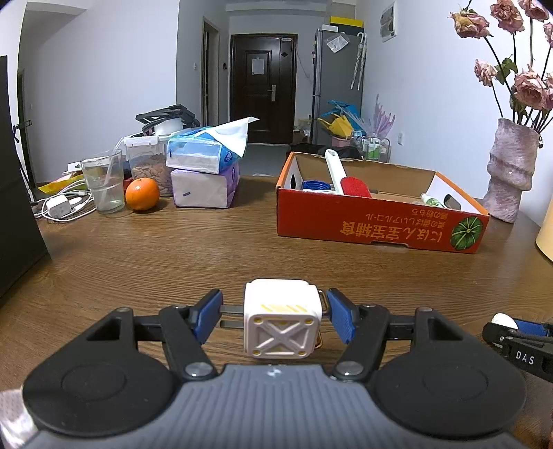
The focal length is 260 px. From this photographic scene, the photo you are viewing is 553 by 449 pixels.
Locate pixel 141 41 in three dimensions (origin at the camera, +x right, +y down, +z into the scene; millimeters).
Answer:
(-1395, -1970, 1887)

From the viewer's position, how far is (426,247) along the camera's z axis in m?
0.33

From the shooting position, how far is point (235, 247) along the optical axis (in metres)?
0.33

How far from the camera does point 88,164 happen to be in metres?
0.36

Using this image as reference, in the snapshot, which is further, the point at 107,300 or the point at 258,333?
the point at 107,300

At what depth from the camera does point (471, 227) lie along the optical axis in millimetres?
301

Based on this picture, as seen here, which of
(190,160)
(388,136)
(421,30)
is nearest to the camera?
(190,160)

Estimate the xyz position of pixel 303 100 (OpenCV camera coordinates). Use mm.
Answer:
(491, -2303, 4166)

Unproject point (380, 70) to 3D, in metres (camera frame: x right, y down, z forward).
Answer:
(0.971, -1.482, 1.912)

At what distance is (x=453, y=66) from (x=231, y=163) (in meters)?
1.29

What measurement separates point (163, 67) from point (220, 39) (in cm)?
183.1

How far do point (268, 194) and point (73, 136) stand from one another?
329.9cm

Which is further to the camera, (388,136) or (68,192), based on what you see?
(388,136)

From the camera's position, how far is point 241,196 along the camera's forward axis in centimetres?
48.3

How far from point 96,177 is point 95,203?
2.19 inches

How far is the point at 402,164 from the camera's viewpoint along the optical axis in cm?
164.0

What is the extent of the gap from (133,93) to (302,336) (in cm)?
296.7

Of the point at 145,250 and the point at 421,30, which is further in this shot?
the point at 421,30

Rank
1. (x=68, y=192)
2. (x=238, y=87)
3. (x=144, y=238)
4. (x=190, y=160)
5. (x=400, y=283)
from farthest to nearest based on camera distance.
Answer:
1. (x=238, y=87)
2. (x=68, y=192)
3. (x=190, y=160)
4. (x=144, y=238)
5. (x=400, y=283)

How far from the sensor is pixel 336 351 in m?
0.20

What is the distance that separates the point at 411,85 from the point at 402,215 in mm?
1624

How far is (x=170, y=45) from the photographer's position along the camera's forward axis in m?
1.96

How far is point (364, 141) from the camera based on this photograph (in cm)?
180.9
